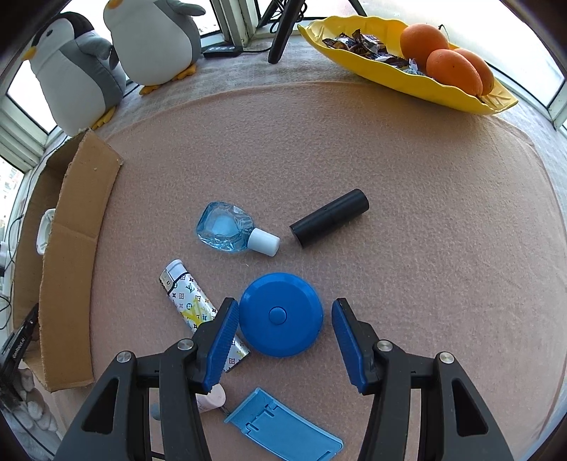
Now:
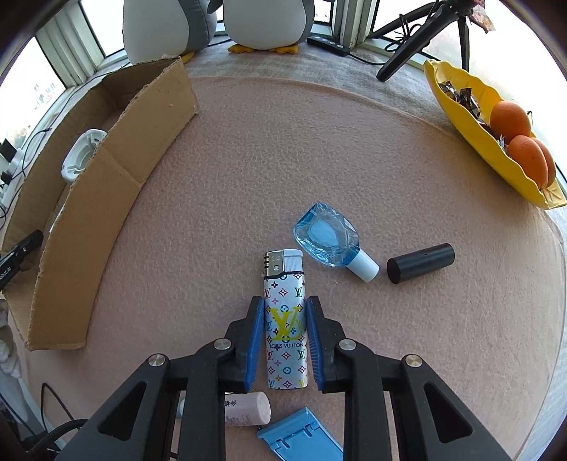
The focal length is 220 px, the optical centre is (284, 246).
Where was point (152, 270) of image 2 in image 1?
[119, 301]
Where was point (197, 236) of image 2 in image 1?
[140, 264]
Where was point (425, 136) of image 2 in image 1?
[321, 95]
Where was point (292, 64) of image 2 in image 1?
[190, 85]
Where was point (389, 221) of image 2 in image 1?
[288, 191]
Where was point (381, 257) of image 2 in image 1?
[287, 228]
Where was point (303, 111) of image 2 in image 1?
[199, 126]
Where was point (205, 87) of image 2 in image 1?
[125, 138]
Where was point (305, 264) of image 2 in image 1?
[217, 258]
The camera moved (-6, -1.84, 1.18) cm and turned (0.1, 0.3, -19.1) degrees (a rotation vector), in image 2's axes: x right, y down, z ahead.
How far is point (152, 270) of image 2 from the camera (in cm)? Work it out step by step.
Match in image 1: (119, 301)
Lens distortion: too large to triangulate
Depth by eye ≈ 13.5 cm
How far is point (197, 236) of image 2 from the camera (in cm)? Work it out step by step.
Match in image 1: (140, 264)
Lens distortion: too large to triangulate
Depth by eye ≈ 14.1 cm
